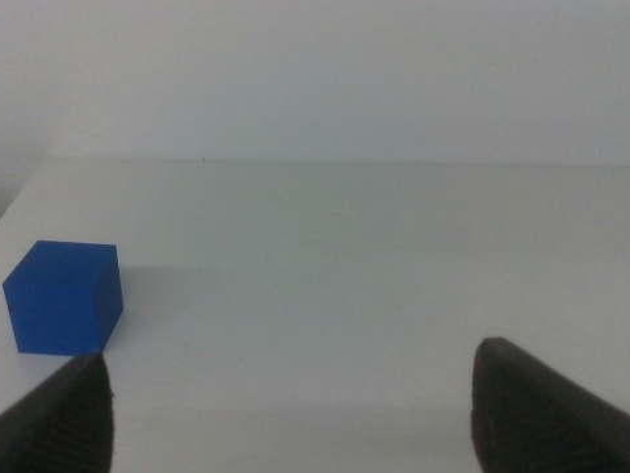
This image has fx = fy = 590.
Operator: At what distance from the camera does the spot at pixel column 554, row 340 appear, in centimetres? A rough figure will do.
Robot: roughly 39 centimeters
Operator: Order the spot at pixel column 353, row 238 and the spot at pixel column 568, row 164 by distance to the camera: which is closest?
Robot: the spot at pixel column 353, row 238
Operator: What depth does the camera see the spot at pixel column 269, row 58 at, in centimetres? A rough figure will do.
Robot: roughly 58 centimeters
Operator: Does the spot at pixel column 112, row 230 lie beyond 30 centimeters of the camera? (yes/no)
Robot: yes
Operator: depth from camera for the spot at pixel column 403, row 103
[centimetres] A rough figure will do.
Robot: roughly 61 centimeters
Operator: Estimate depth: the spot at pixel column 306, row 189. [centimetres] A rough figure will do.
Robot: roughly 58 centimeters
